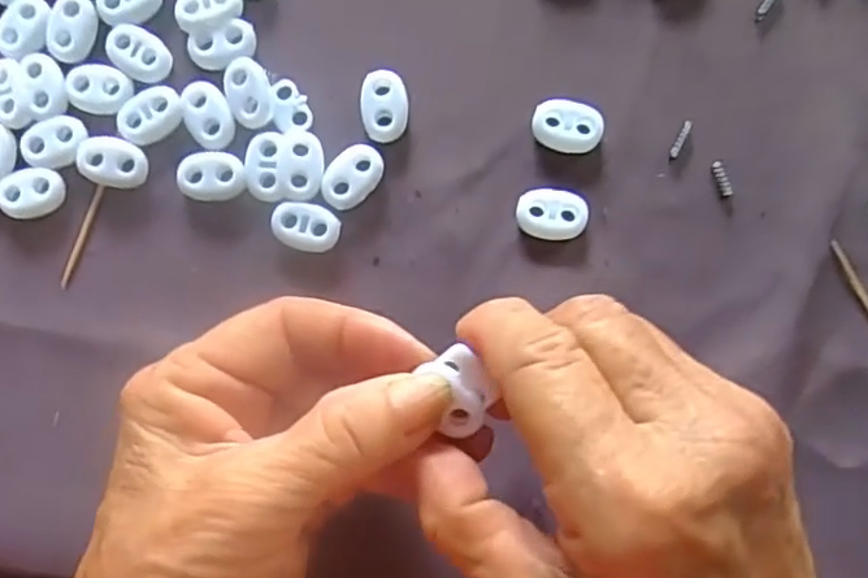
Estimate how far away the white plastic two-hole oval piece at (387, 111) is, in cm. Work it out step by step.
Opposite edges: (384, 69), (384, 144)
True span ≈ 2.5 cm
Apparent span = 144 − 69 = 75 px
Focal length ≈ 730 px
Depth = focal length × true span ÷ apparent span = 730 × 2.5 ÷ 75 = 24.3 cm
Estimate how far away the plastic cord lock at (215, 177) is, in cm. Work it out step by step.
Opposite edges: (176, 177), (245, 177)
True span ≈ 2.3 cm
Apparent span = 245 − 176 = 69 px
Depth = focal length × true span ÷ apparent span = 730 × 2.3 ÷ 69 = 24.3 cm
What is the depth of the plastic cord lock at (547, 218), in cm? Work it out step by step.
Opposite edges: (515, 214), (589, 214)
True span ≈ 2.4 cm
Apparent span = 589 − 515 = 74 px
Depth = focal length × true span ÷ apparent span = 730 × 2.4 ÷ 74 = 23.7 cm
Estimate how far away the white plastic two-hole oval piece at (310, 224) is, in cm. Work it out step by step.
Opposite edges: (270, 226), (341, 226)
True span ≈ 2.3 cm
Apparent span = 341 − 270 = 71 px
Depth = focal length × true span ÷ apparent span = 730 × 2.3 ÷ 71 = 23.6 cm
